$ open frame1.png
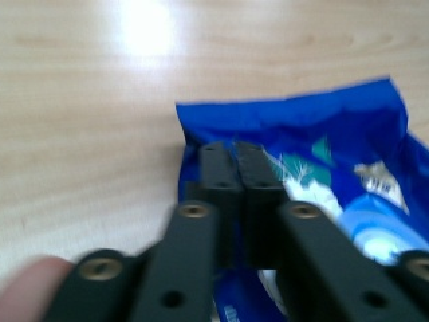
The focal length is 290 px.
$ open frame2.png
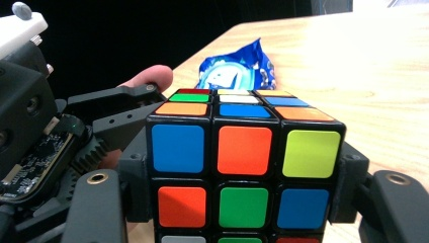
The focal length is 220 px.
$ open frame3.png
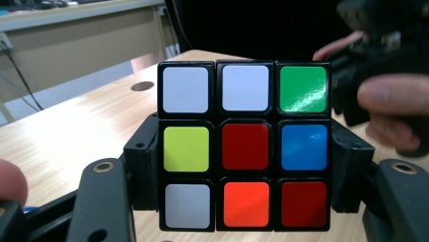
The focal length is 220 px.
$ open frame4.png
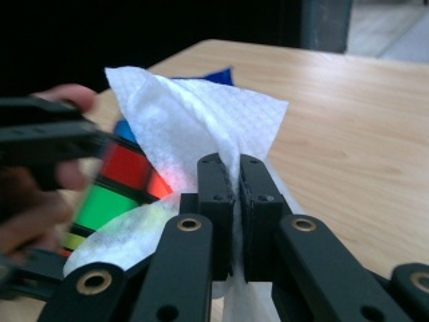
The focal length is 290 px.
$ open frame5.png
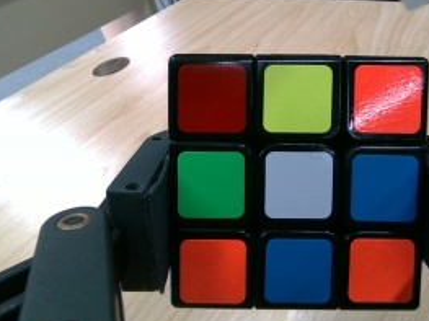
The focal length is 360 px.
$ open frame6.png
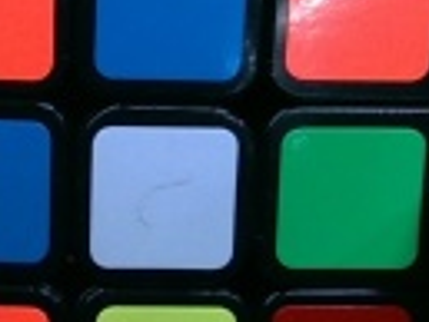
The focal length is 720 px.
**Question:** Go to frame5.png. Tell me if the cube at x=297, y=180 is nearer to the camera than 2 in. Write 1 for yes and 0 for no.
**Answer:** 0

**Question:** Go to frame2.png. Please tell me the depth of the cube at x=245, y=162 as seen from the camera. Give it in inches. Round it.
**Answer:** The cube at x=245, y=162 sits about 3 in away.

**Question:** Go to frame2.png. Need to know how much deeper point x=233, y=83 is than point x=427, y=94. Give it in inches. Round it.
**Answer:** By about 4 in.

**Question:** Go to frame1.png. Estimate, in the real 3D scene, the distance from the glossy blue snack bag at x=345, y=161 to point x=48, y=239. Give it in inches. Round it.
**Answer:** Roughly 6 in in a straight line.

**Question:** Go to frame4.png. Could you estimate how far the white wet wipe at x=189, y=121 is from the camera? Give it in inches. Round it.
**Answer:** 5 in.

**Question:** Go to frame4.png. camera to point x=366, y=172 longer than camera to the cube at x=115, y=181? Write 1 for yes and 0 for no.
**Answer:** 1

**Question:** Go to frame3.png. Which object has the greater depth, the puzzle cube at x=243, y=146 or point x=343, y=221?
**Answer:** Point x=343, y=221.

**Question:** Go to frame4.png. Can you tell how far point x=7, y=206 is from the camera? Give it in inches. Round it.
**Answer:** 7 in.

